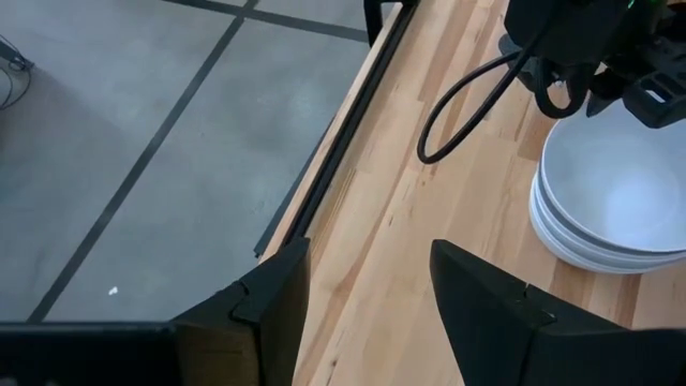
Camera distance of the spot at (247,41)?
It's roughly 201.8 cm from the lens.
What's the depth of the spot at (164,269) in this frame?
About 156.3 cm from the camera.
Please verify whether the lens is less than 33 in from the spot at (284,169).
no
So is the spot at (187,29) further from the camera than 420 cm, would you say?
no
